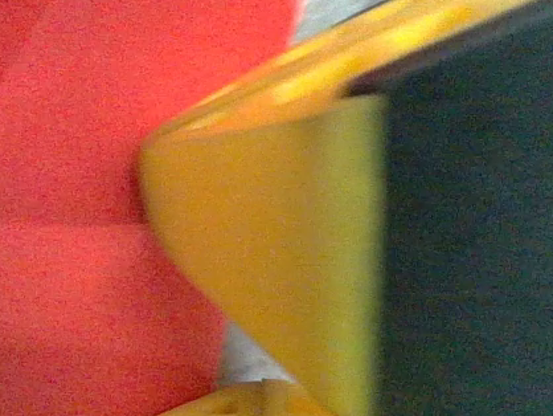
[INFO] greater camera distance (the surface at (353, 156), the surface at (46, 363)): surface at (46, 363)
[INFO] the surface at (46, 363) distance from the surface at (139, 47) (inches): 2
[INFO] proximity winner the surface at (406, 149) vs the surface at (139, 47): surface at (406, 149)
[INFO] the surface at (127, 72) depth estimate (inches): 3
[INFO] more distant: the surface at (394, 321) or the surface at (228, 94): surface at (228, 94)
